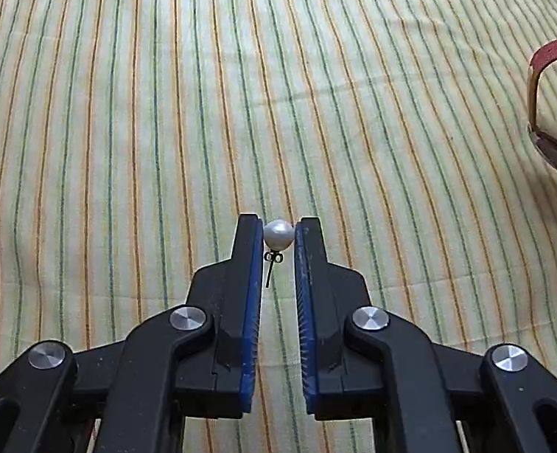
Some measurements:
<question>In three-dimensional space, how far apart are the spot at pixel (175,297) and the spot at pixel (328,330)?
A) 112 mm B) 79 mm</question>
<answer>B) 79 mm</answer>
<question>Estimate how far from the lens the spot at pixel (452,151) is.
A) 47 mm B) 93 mm C) 185 mm</question>
<answer>C) 185 mm</answer>
<question>What's the distance to the spot at pixel (54,40) from the camera position?
A) 258 mm B) 550 mm C) 177 mm D) 377 mm</question>
<answer>C) 177 mm</answer>
